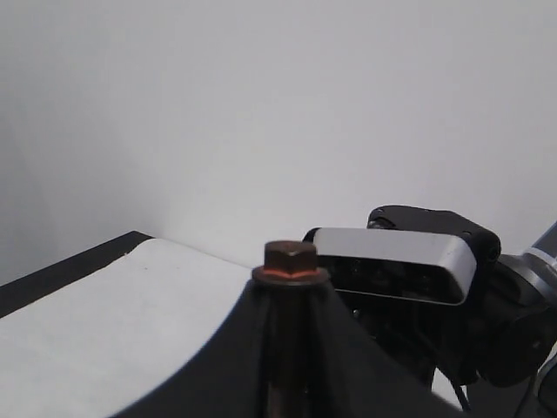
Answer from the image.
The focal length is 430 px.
Of the point at [524, 179] and the point at [445, 365], which sits deeper in the scene? point at [524, 179]
Of the two, the point at [242, 258] and the point at [193, 374], which is closest to the camera? point at [193, 374]
How far into the scene is the point at [296, 21], counting from the camera in inches? Digits only. 25.8
Say the depth of the point at [3, 49]. (in inches) Digits only. 34.2
How far apart are the point at [524, 179] and the point at [3, 49] in real space, point to point in inches? Digits only. 38.2
Report the point-to-point distance between the point at [445, 365] and the point at [193, 374]. (in inches) Digits only. 9.9
How far off is the point at [33, 374] from whoever took this picture in inches? Digits only. 18.5
What is the Euclidean distance between the point at [242, 258] and the point at [296, 21] in inches? Digits only. 17.1
